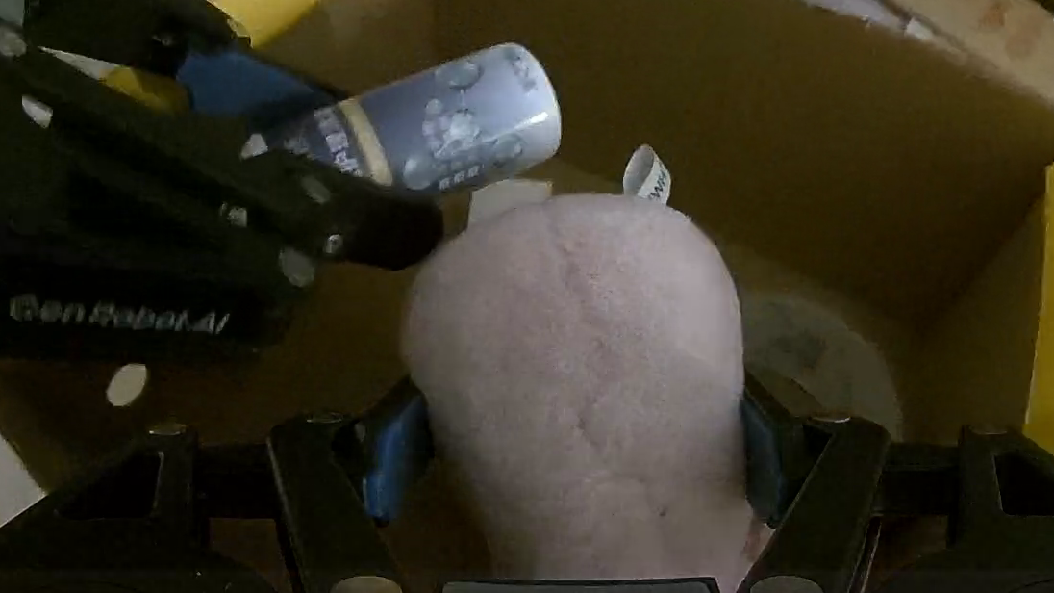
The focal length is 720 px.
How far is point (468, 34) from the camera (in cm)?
27.1
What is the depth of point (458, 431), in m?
0.114
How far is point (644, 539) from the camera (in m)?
0.102
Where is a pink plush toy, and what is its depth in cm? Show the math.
Location: (577, 346)
Edges: (428, 414), (745, 376)
Size in the image = √((745 - 428)² + (414 - 376)²) = 319 px
True size ≈ 5.4 cm
Depth = focal length · true size / size in the image = 720 · 5.4 / 319 = 12.2 cm
